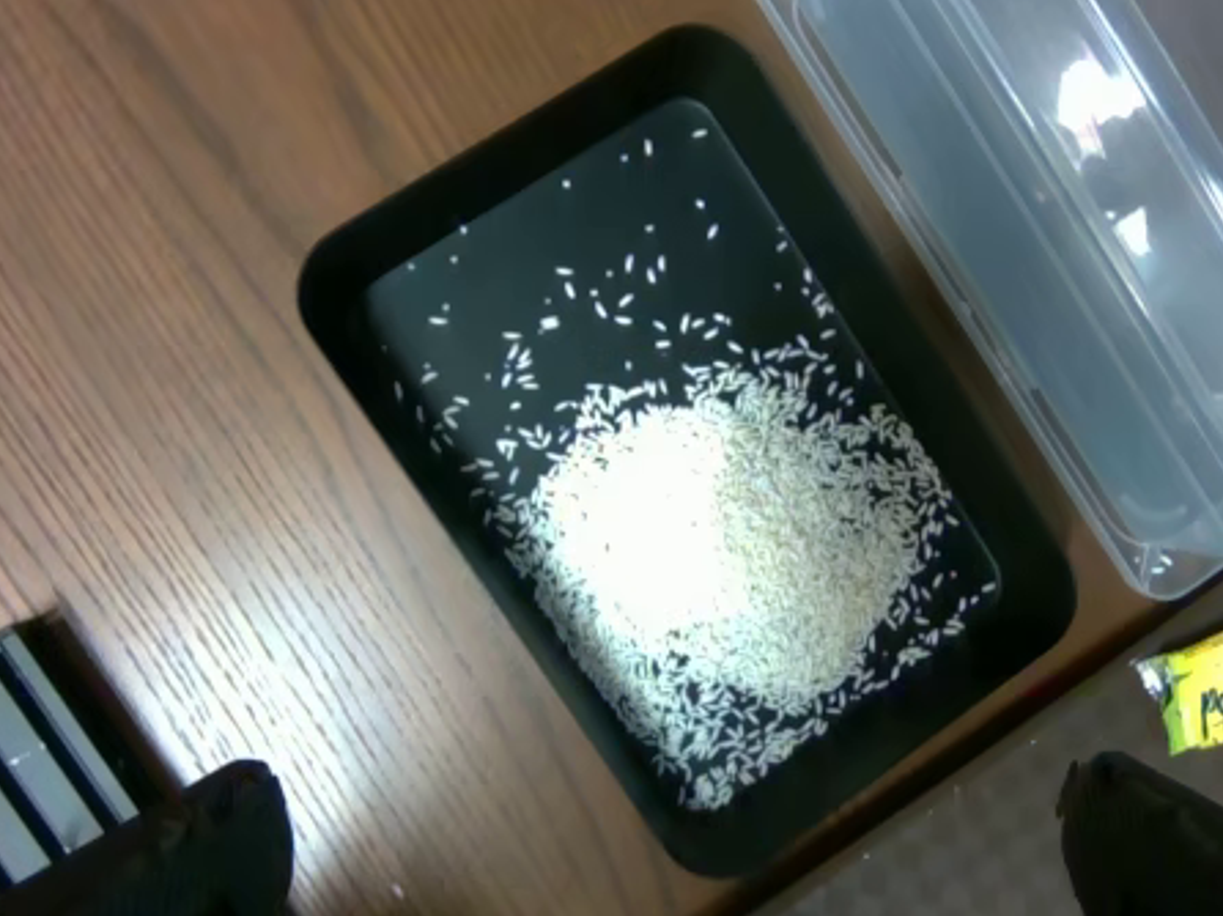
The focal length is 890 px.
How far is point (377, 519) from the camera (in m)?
0.338
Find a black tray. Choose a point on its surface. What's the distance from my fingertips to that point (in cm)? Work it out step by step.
Where the fingertips would meet: pixel (661, 805), depth ≈ 9.5 cm
Black tray: pixel (684, 86), depth ≈ 35.0 cm
Ahead = object depth - fingertip depth = 35.0 - 9.5 = 25.5 cm
Right of the fingertips ≈ 0.6 cm
Down from the fingertips ≈ -19.3 cm
Distance = √(ahead² + right² + down²) = √(25.5² + 0.6² + (-19.3)²) = 32.0 cm
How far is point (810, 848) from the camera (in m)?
0.365
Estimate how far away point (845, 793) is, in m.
0.358
